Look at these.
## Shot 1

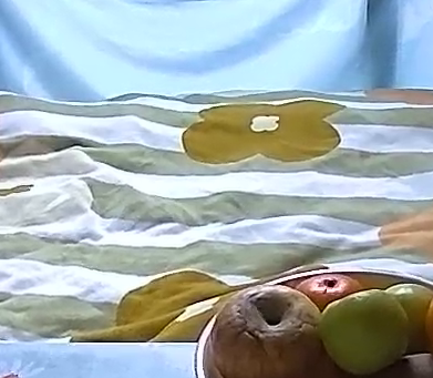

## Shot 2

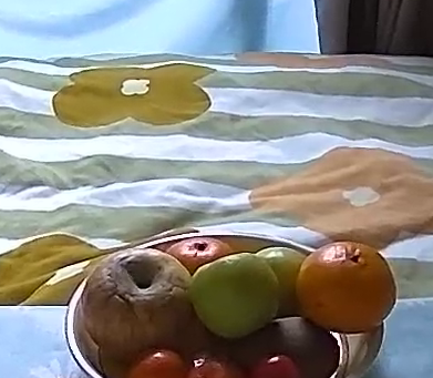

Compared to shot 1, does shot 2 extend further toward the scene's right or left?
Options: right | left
right
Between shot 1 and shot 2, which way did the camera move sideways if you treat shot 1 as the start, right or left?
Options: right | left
right
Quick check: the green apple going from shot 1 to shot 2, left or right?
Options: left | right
left
